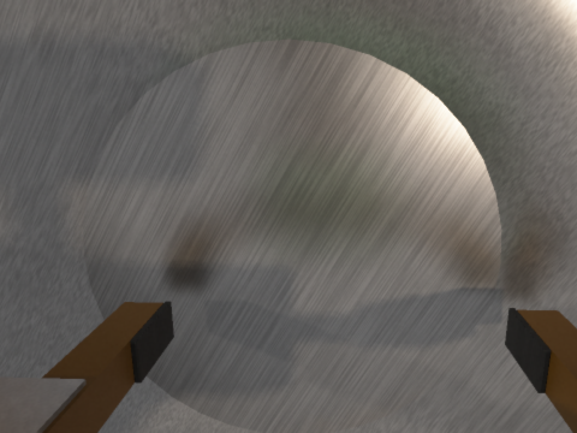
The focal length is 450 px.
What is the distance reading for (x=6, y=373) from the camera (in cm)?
16.3

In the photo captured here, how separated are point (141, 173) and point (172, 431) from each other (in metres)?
0.098

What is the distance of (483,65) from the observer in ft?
0.417

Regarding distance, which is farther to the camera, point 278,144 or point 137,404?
point 137,404

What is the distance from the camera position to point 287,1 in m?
0.129

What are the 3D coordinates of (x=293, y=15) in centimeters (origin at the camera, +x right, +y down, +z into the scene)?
(0.2, -5.9, 13.1)

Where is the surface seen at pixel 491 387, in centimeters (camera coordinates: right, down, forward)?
(7.3, 6.2, 15.6)

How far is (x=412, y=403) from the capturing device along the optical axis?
16.5 cm

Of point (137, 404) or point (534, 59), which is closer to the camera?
point (534, 59)

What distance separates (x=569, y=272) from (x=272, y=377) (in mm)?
110

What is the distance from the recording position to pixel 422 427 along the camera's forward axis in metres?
0.164

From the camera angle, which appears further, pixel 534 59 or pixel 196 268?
pixel 196 268

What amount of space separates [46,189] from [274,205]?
0.073m

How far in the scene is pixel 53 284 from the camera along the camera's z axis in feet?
0.524

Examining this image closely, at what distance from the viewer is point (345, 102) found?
0.453 feet

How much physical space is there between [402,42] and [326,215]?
0.059 metres

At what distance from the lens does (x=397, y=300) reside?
6.08 inches
